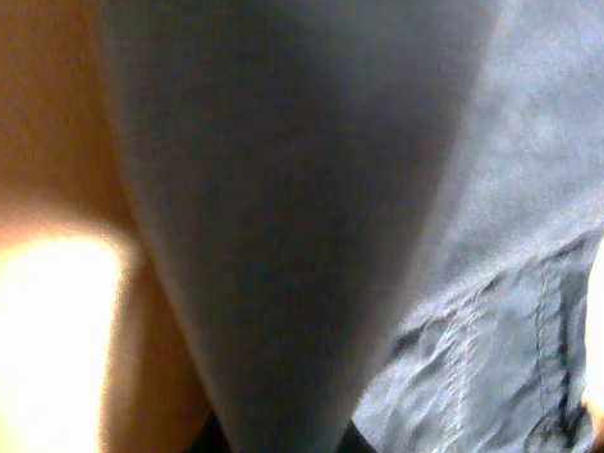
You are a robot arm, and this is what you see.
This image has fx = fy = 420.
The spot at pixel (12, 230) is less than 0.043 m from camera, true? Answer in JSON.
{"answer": false}

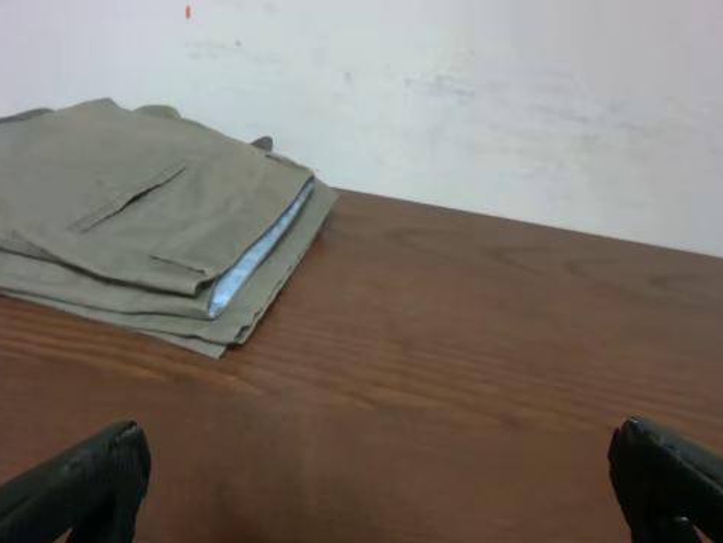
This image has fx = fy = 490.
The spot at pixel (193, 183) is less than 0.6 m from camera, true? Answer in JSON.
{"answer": true}

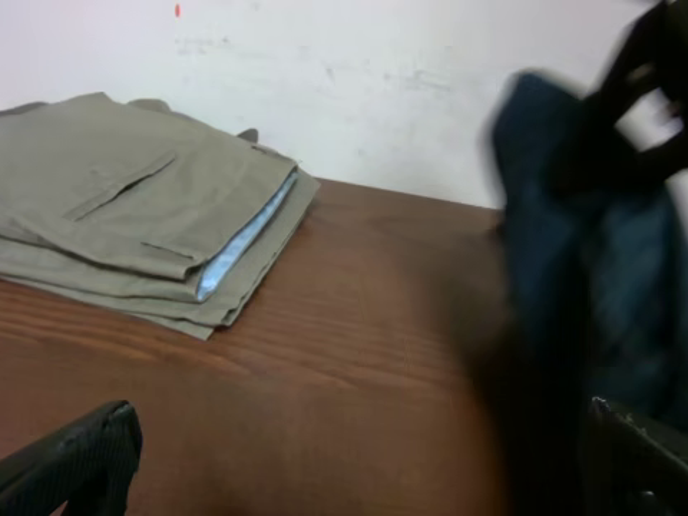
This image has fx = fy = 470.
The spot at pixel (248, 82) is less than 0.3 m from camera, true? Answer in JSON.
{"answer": false}

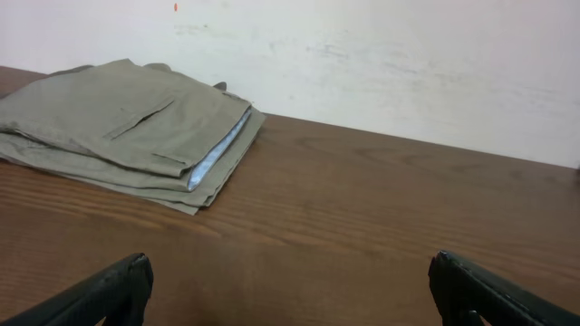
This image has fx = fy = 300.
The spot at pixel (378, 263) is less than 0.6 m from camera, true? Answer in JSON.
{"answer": true}

